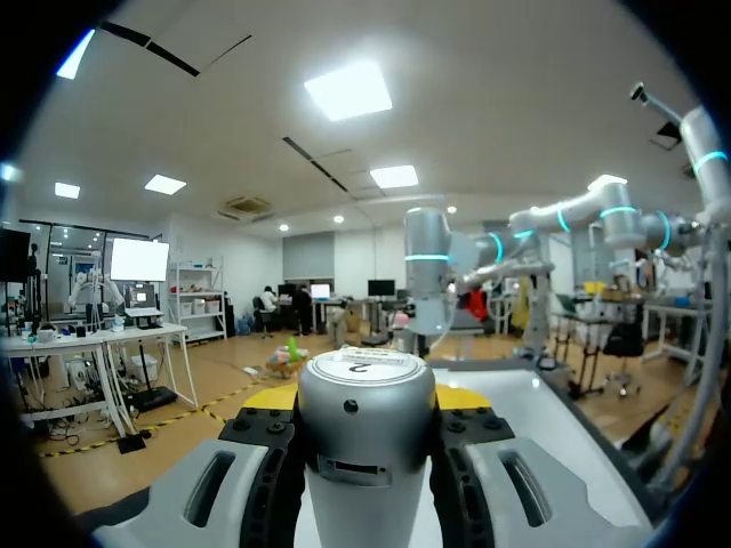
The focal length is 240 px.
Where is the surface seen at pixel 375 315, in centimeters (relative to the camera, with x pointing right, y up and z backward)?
(8.3, -70.0, -507.8)

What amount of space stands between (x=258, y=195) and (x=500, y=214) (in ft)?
15.621

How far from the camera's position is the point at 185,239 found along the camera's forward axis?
3726mm

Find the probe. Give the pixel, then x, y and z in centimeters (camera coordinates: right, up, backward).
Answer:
[366, 446], at (-0.2, -5.9, -7.3)

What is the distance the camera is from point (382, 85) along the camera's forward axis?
1415mm

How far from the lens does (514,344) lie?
11.426ft

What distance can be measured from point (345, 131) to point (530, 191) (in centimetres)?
322.9

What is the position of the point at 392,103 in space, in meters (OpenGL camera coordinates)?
(0.189, 1.609, -1.732)

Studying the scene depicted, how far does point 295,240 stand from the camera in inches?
234.90

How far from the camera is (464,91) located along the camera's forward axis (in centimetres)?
148.4

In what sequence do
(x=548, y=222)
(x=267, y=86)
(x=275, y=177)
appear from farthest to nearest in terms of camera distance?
(x=275, y=177)
(x=267, y=86)
(x=548, y=222)

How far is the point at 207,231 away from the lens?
4214 millimetres

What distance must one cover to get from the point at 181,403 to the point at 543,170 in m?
5.124

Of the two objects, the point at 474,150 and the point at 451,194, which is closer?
the point at 474,150

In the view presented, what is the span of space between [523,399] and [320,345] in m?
4.015

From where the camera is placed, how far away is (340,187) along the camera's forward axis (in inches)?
142.79

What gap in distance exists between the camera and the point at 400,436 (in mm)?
75

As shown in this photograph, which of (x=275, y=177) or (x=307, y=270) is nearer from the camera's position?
(x=275, y=177)
